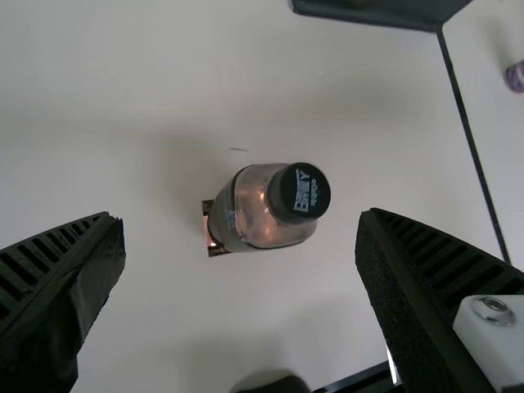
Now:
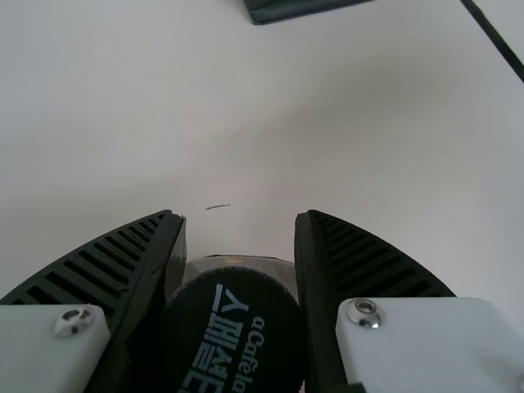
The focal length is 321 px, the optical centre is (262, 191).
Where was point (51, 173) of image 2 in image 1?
[107, 80]
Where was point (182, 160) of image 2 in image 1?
[218, 104]
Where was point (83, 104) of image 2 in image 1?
[142, 29]
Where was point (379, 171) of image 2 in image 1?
[357, 158]
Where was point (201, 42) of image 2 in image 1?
[249, 11]
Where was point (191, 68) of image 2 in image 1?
[238, 31]
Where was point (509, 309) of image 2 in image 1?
hidden
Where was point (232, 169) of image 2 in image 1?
[255, 124]
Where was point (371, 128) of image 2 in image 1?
[359, 126]
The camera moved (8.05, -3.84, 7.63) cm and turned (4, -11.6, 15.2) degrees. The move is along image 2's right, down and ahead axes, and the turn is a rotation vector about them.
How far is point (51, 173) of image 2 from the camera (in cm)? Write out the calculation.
Match in image 1: (107, 80)
Lens distortion: small
With the camera's turn undone = (107, 80) rotated by (-4, 11.6, -15.2) degrees = (164, 144)
Shift in x = 164 - 51 = 113 px
Pixels from centre = 164 - 262 = -98 px
Depth = (focal length * move right - pixels from centre * move ahead) / shift = (321 * 8.05 - (-98) * 7.63) / 113 = (2584.05 - (-747.74)) / 113 = 3331.79 / 113 = 29.5 cm
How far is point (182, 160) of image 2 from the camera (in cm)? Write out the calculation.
Match in image 1: (218, 104)
Lens distortion: small
With the camera's turn undone = (218, 104) rotated by (-4, 11.6, -15.2) degrees = (265, 134)
Shift in x = 265 - 182 = 83 px
Pixels from centre = 265 - 262 = 3 px
Depth = (focal length * move right - pixels from centre * move ahead) / shift = (321 * 8.05 - 3 * 7.63) / 83 = (2584.05 - 22.89) / 83 = 2561.16 / 83 = 30.9 cm
